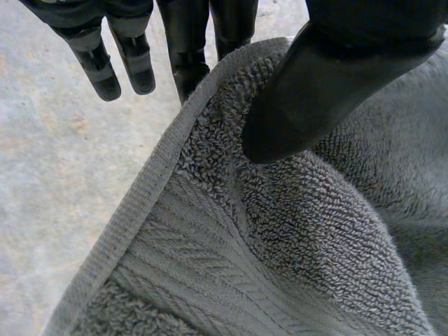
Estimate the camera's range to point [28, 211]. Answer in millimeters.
about 589 millimeters
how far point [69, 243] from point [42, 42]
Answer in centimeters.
about 45.0 centimeters
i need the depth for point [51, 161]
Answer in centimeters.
about 60.4 centimeters
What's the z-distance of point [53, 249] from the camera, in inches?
about 23.8 inches
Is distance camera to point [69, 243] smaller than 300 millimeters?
no
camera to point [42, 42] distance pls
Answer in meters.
about 0.600 meters
